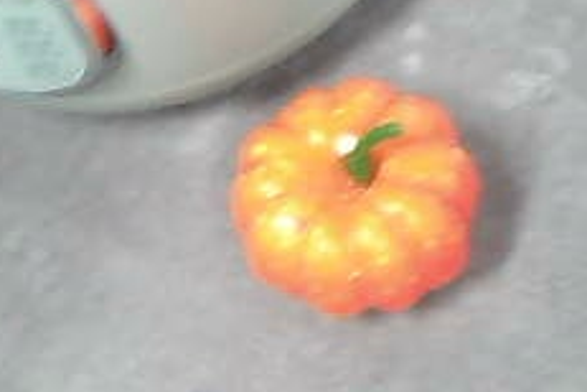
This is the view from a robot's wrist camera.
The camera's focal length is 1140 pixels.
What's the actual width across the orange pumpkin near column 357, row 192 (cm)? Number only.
7.7
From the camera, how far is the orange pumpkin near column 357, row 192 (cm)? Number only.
37.3
